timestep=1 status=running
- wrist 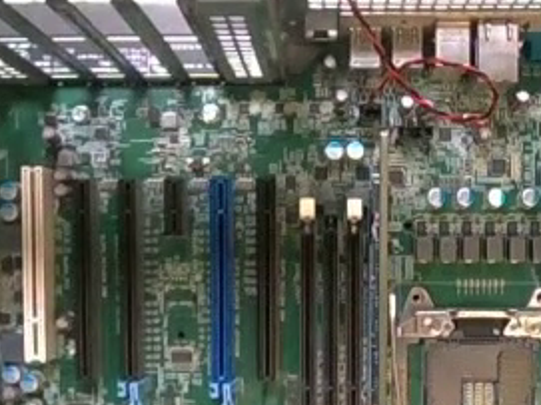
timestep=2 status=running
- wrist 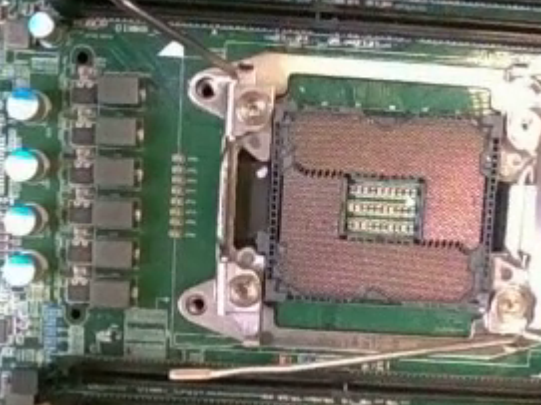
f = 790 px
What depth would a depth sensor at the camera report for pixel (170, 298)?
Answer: Roughly 209mm from the viewpoint.
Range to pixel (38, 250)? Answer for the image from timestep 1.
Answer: About 348mm from the camera.
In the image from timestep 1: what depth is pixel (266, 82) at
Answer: It's about 360mm away.
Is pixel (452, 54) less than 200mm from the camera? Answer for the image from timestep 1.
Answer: nope
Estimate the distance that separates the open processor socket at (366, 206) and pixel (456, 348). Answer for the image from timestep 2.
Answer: They're about 44mm apart.
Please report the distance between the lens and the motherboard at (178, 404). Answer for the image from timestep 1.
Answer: I'd say 353mm.
